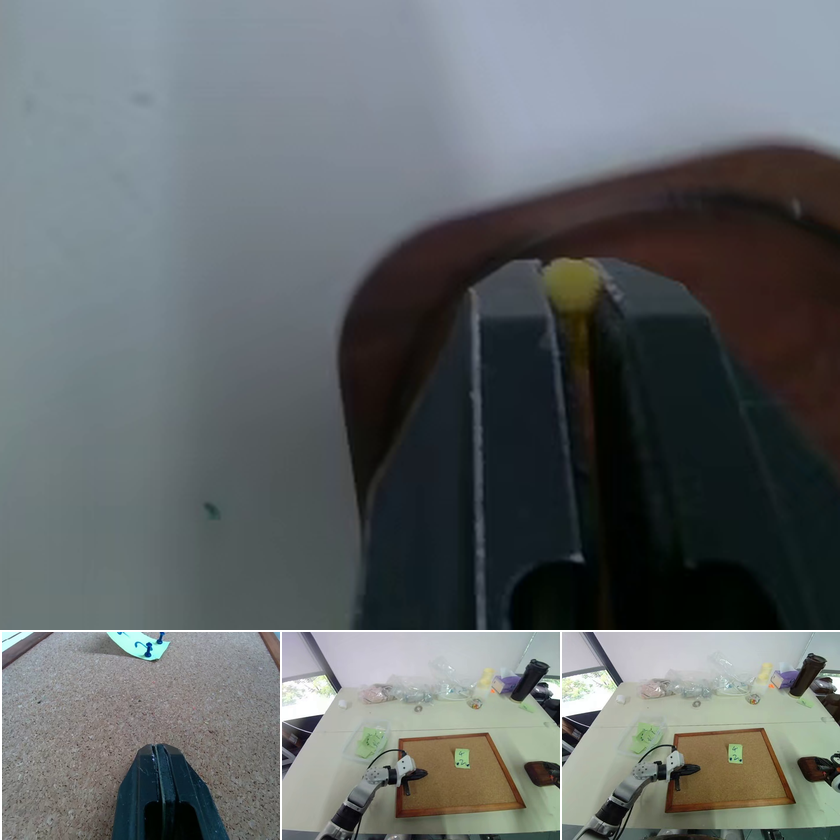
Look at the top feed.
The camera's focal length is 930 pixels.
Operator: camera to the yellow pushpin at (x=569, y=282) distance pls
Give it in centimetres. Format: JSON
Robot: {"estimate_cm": 9.1}
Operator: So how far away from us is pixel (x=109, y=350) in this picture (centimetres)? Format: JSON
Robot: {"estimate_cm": 16.8}
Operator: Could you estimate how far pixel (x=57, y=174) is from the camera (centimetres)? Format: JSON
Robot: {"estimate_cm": 18.5}
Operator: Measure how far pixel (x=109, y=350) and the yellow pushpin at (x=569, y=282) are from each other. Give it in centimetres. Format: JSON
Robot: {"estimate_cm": 10.4}
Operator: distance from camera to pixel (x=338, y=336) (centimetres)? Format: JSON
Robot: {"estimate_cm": 16.3}
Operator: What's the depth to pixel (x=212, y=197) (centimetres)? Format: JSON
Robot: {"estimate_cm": 17.9}
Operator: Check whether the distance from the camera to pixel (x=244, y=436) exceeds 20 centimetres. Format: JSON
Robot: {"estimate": false}
